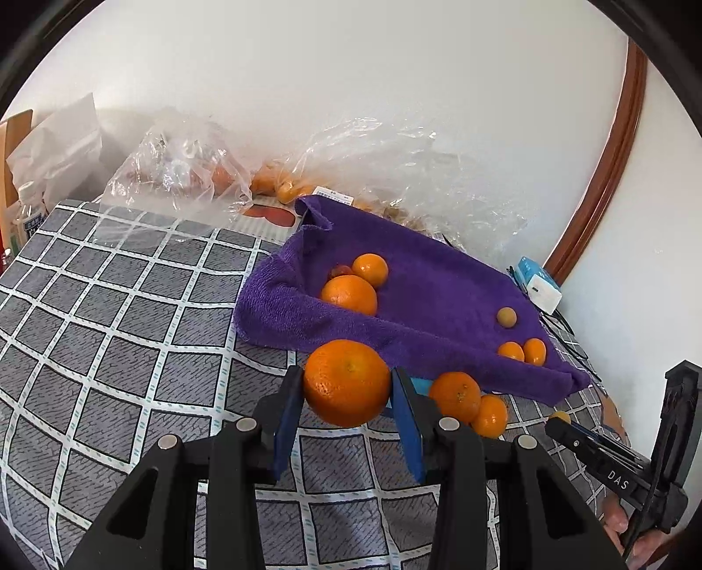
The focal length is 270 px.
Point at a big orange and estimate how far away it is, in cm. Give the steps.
Location: (347, 291)
Edge pixels: (326, 284), (377, 300)
Size in pixels = sqrt((377 - 326)**2 + (300 - 284)**2) = 53 px
True size ~ 3.7 cm
Distance from the camera = focal length * true size / size in pixels = 270 * 3.7 / 53 = 18.8 cm
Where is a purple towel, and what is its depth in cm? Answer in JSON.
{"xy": [439, 301], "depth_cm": 29.1}
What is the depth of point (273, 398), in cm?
9.0
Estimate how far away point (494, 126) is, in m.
0.385
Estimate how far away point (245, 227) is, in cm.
27.6
